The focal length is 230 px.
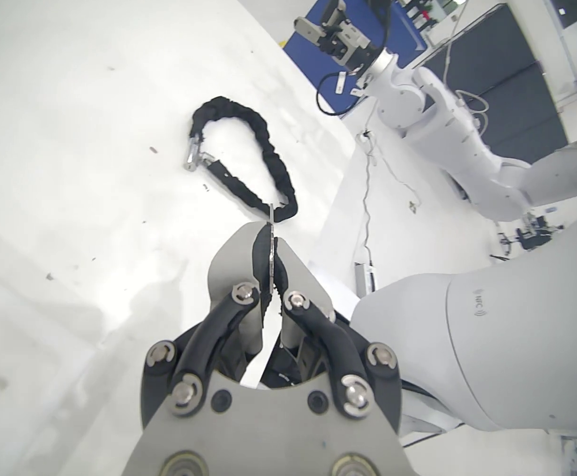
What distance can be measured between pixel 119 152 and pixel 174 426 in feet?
1.023

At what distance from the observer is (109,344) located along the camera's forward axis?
19.5 centimetres

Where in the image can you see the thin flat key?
(271, 254)

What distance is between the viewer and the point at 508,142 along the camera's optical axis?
3.303m

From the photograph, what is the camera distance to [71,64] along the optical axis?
24.7 cm

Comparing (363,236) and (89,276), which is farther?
(363,236)

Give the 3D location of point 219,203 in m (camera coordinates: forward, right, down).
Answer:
(0.325, -0.100, -0.050)

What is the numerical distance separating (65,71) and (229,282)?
1.211ft

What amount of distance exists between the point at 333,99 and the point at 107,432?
124.7 centimetres

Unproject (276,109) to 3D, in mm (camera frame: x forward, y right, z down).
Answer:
(489, -26, -279)

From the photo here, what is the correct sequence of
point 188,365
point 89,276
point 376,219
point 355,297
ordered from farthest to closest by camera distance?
point 376,219, point 355,297, point 89,276, point 188,365

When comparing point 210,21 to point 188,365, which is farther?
point 210,21

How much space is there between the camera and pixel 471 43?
288.2 cm

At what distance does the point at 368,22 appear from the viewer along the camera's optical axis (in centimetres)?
82.7

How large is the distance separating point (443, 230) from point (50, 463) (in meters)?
3.627

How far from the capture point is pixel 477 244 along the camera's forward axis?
12.343 feet

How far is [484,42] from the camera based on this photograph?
9.108ft

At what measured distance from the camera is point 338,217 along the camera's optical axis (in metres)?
1.625
